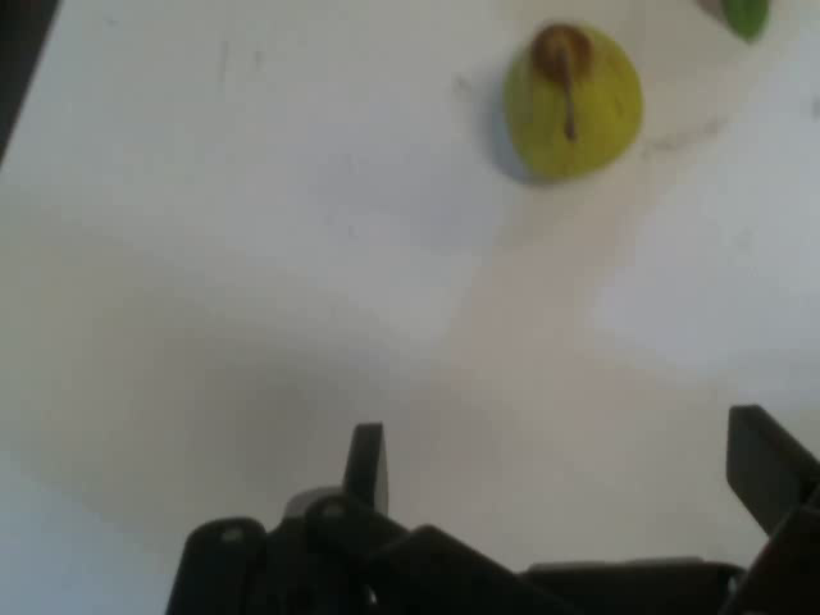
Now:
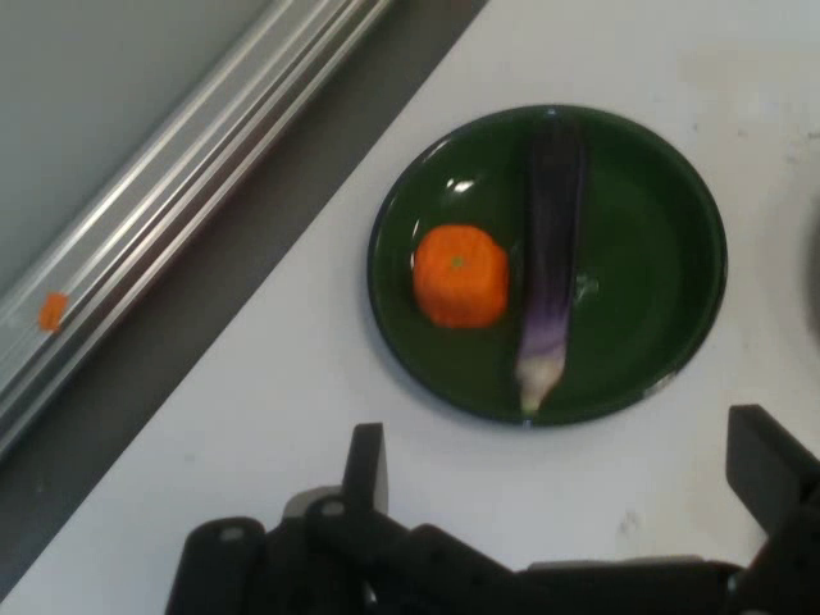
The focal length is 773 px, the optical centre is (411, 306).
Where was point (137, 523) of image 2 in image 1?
[85, 92]
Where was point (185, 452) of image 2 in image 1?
[108, 18]
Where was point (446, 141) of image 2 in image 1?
out of view
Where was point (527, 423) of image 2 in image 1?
out of view
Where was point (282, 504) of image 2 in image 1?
[212, 44]
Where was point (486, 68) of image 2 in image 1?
out of view
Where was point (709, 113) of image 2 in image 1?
out of view
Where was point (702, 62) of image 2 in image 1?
out of view
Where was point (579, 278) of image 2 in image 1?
out of view
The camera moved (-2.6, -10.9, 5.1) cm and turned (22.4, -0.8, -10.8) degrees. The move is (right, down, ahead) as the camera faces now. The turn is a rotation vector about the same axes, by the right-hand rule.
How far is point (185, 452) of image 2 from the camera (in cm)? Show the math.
In image 1: (108, 18)
Lens distortion: small
Corrected for the turn = (108, 18) rotated by (-22.4, 0.8, 10.8) degrees = (170, 286)
Parallax in y = 286 − 452 = -166 px
Pixels from centre = 286 − 306 = -20 px
Depth = (focal length × move down − pixels from centre × move ahead) / parallax = (773 × (-10.9) − (-20) × 5.1) / (-166) = (-8425.7 − (-102)) / (-166) = -8323.7 / (-166) = 50.1 cm
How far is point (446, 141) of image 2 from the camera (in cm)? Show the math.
In image 1: out of view, so can't triangulate
Depth ≈ 54.1 cm
